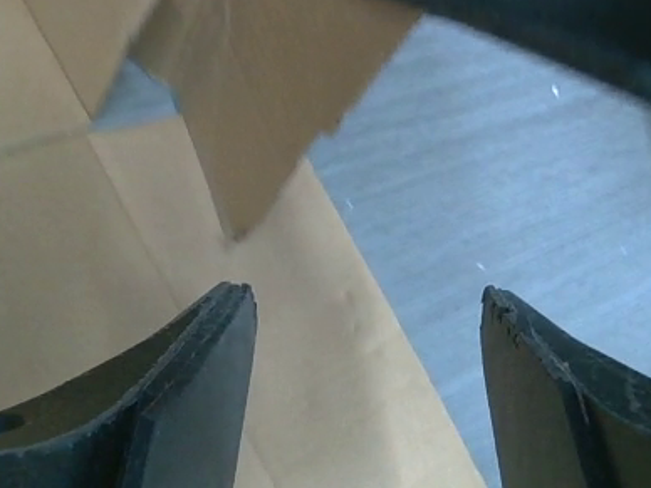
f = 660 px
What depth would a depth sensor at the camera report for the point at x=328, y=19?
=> Roughly 13.3 cm.
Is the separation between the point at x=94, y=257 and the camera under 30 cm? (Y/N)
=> Y
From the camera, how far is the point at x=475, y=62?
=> About 26.0 cm.
